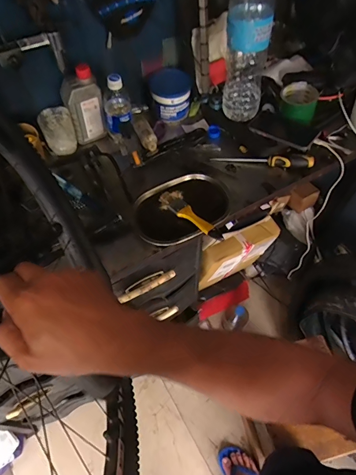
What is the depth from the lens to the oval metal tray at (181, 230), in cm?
75.4
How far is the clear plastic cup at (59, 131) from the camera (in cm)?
81.9
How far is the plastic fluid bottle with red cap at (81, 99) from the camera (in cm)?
81.2
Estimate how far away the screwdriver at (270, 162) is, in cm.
82.4
